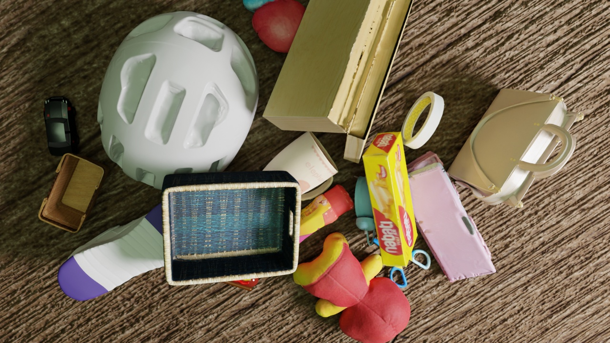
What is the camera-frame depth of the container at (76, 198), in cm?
68.0
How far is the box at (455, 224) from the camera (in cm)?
75.5
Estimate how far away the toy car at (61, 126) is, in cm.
67.1
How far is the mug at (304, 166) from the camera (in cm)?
71.5
